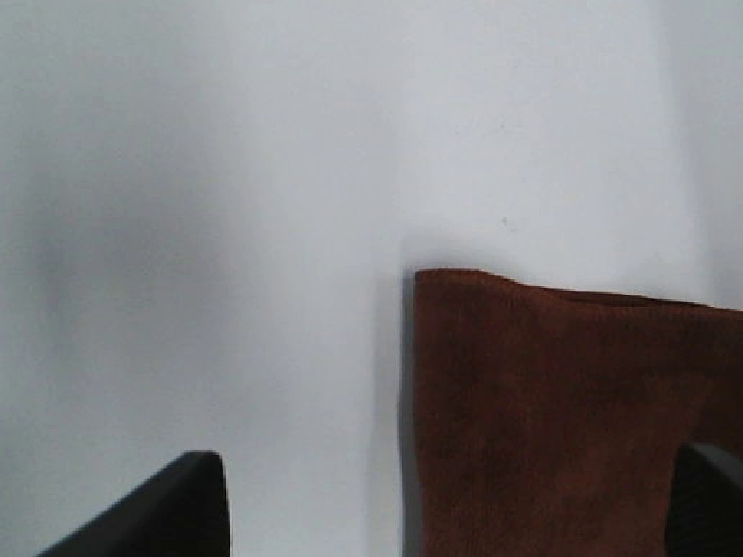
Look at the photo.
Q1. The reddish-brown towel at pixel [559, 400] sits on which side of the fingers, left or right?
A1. Right.

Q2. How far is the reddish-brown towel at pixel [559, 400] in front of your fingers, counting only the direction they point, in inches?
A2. 5.4 in.

